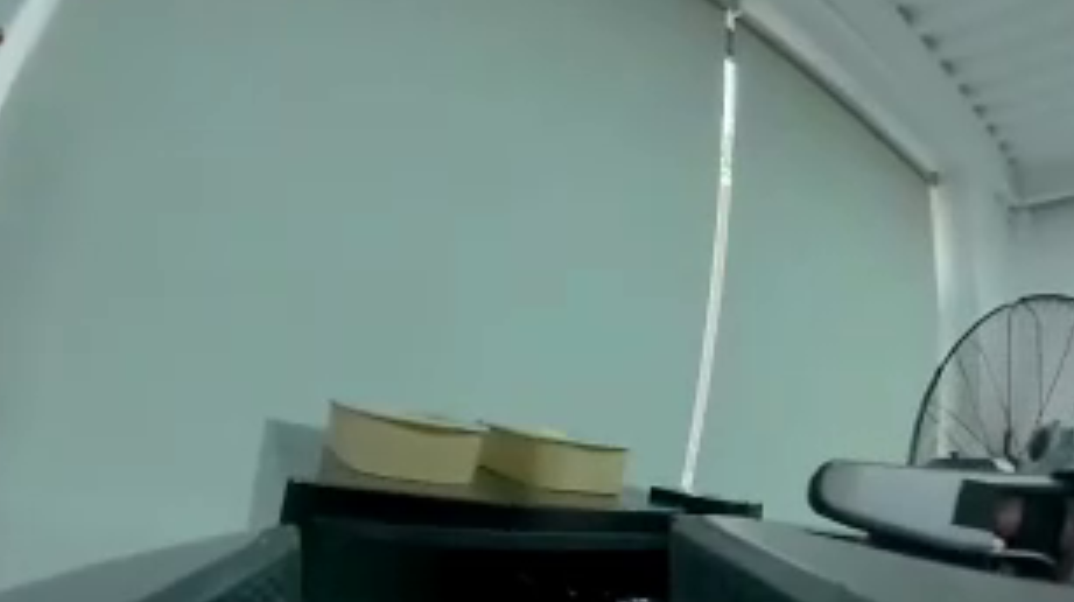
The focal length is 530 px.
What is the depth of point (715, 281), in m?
1.45
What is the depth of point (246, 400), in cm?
87.1
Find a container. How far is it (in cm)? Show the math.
Pixel: (411, 442)
Endpoints: (328, 436), (476, 459)
Size in the image = sqrt((476 - 328)^2 + (459 - 436)^2) = 150 px
True size: about 11.5 cm
Distance from the camera = focal length * true size / size in the image = 530 * 11.5 / 150 = 40.6 cm
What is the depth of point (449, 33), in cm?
115.1
